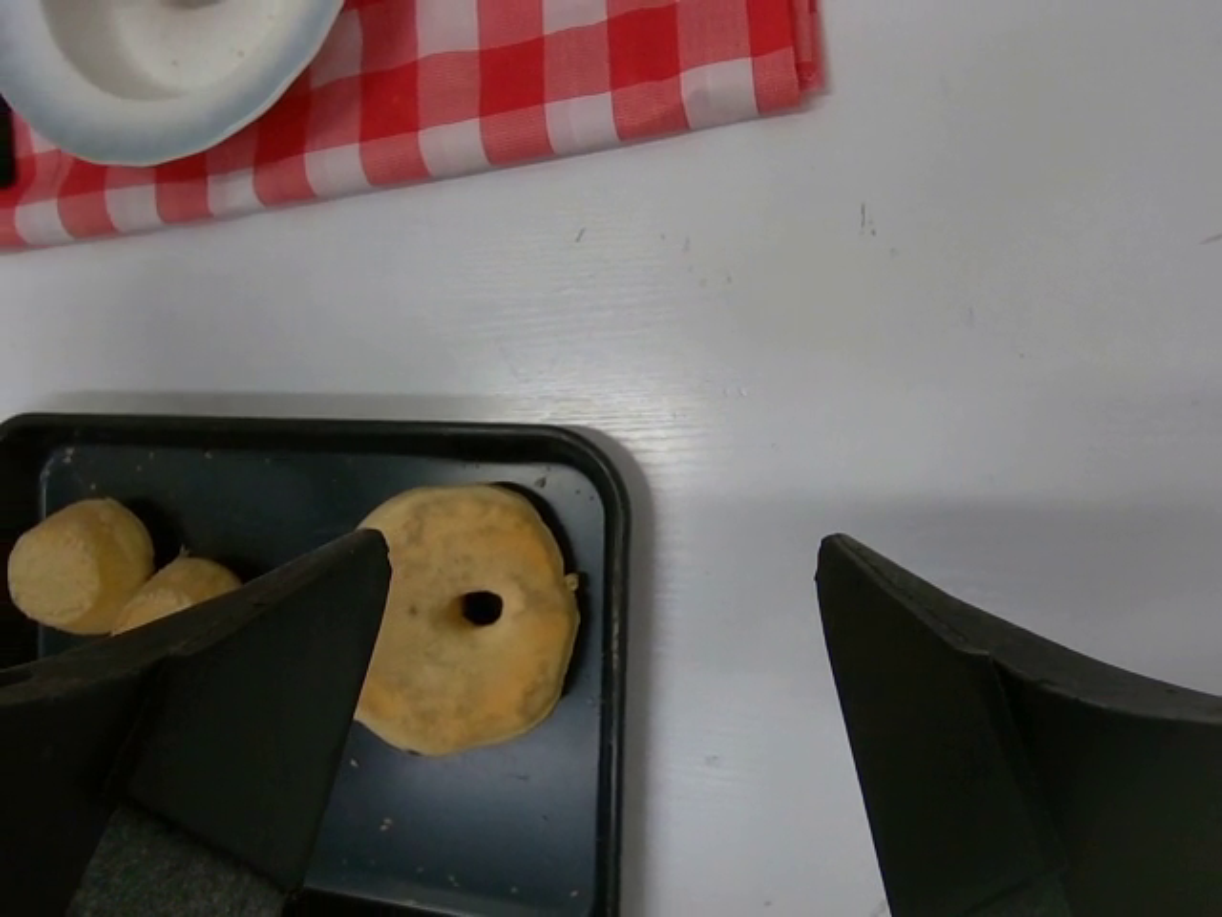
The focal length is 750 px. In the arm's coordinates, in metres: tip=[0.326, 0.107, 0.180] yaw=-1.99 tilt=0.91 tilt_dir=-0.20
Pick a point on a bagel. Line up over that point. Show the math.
Bagel: at (464, 621)
Spot straight below the gripper: (721, 506)
Gap right in the picture ≈ -0.101 m
Gap up in the picture ≈ -0.048 m
Picture right, in the arm's axes = (cos(yaw), sin(yaw)) = (cos(-1.99), sin(-1.99)) = (-0.407, -0.913)
Picture up, in the arm's axes = (-sin(yaw), cos(yaw)) = (0.913, -0.407)
Move = gap right × picture right + gap up × picture up = -0.101 × (-0.407, -0.913) + (-0.048) × (0.913, -0.407) = (-0.003, 0.112) m
Goal = tip + move = (0.326, 0.107) + (-0.003, 0.112) = (0.323, 0.219) m
Distance to move = √((-0.003)² + 0.112²) = 0.112 m
Lined up already (within 0.02 m)? 0.112 ≥ 0.02, so no
